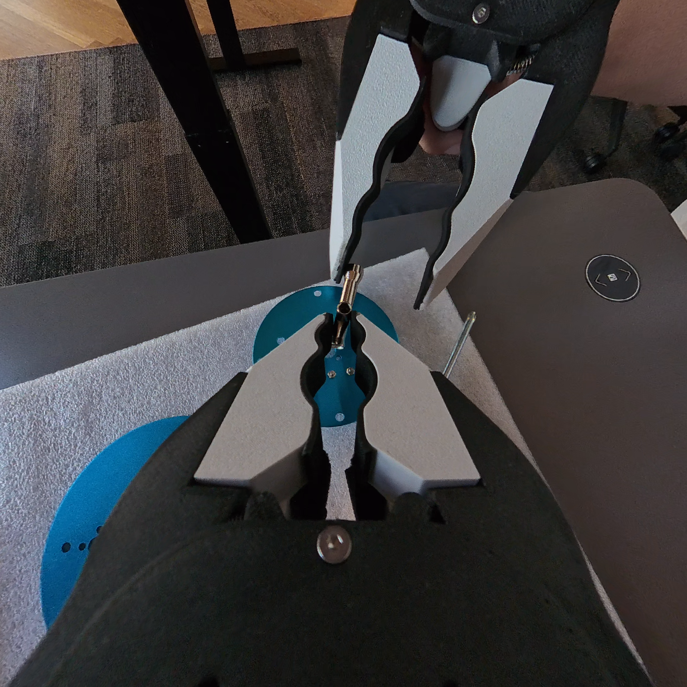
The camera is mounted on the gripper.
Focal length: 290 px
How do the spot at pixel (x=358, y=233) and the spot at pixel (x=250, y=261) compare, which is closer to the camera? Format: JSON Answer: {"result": "spot at pixel (x=358, y=233)"}
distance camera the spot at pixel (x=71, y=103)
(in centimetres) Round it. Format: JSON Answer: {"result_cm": 119}
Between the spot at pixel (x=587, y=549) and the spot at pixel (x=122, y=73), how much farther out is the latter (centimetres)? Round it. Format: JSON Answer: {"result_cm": 109}
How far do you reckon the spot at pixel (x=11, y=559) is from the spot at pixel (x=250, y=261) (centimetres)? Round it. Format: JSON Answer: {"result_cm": 20}
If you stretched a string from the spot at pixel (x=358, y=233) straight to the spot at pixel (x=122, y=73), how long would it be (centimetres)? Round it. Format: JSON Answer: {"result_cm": 182}
